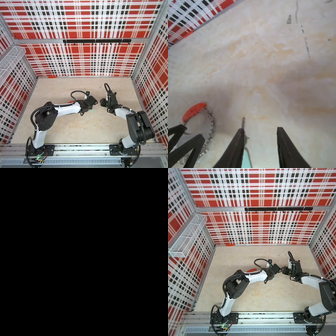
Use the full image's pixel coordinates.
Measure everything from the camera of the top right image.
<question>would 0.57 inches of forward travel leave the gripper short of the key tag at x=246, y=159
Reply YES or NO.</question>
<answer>YES</answer>
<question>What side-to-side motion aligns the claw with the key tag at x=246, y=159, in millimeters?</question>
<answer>left by 25</answer>
